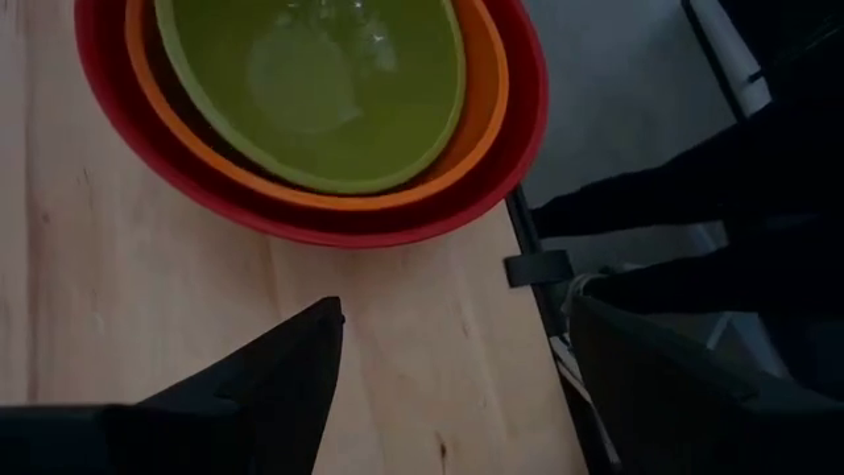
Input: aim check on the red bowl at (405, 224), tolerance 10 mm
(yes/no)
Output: No.
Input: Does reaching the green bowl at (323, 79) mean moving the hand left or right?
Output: Left.
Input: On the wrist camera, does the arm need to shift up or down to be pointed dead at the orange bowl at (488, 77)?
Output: Up.
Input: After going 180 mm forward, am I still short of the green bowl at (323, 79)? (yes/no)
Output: Yes.
